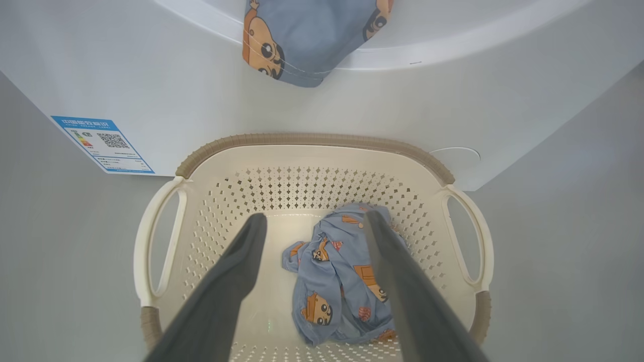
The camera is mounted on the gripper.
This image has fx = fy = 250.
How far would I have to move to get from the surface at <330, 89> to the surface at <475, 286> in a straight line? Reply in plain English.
Somewhere around 9.7 inches.
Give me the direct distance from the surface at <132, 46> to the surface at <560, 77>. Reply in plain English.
approx 14.6 inches
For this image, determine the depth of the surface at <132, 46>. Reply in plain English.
About 8.0 inches from the camera.
